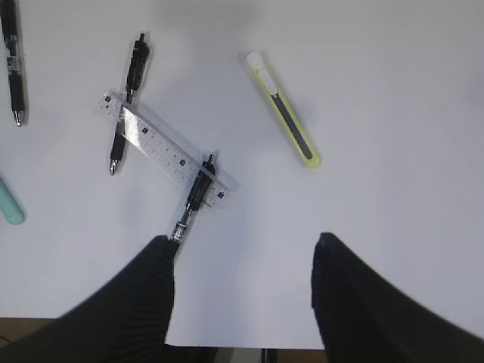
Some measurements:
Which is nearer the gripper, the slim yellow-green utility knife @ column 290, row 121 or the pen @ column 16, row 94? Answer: the slim yellow-green utility knife
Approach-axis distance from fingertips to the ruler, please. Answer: 25.1 cm
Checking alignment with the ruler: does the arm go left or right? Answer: left
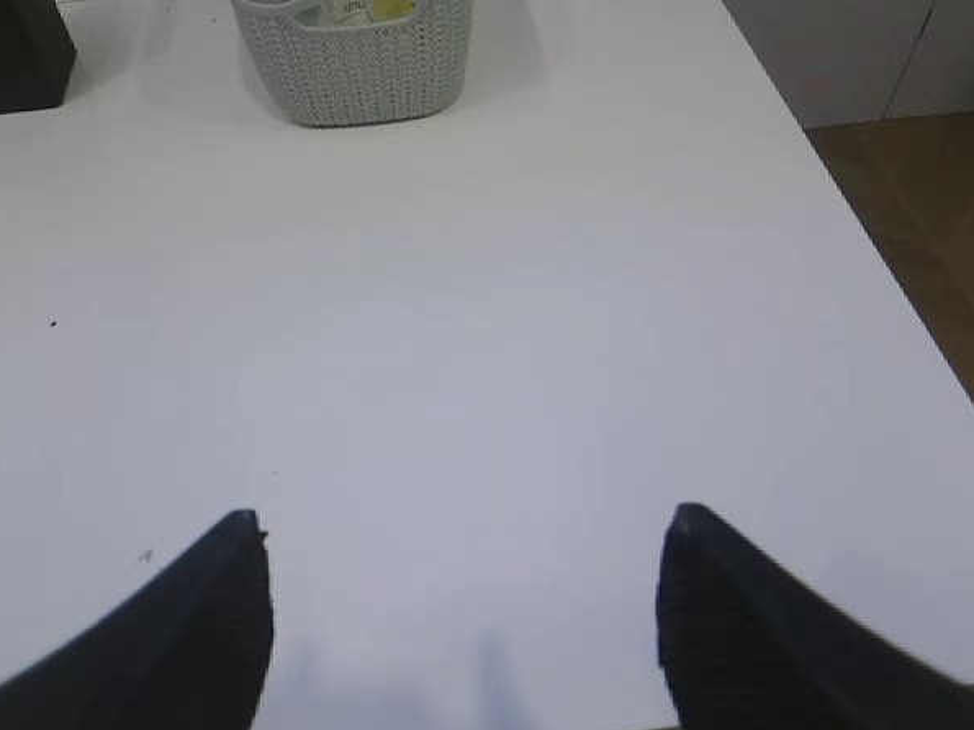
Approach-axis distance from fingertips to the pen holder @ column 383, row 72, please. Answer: 43.0 cm
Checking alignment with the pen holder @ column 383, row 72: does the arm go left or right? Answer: left
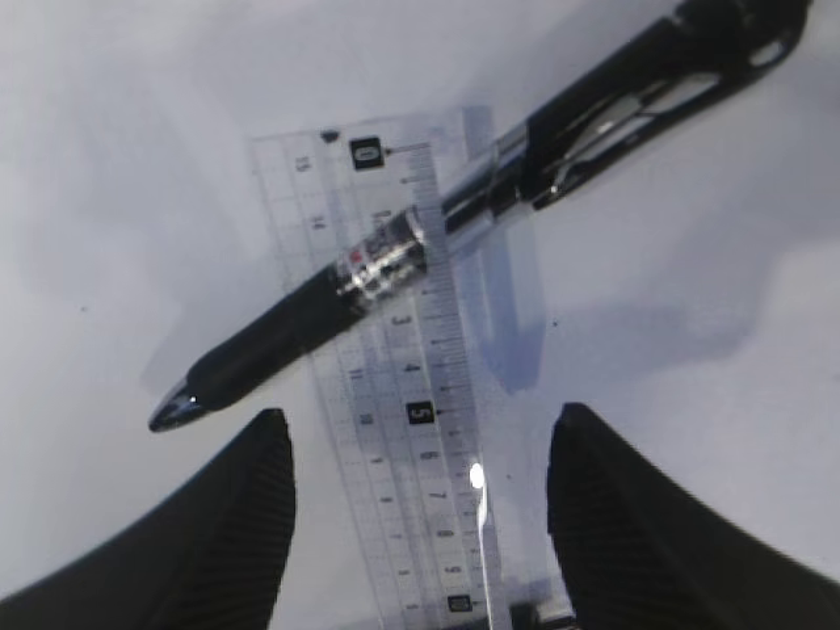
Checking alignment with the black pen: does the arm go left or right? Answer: right
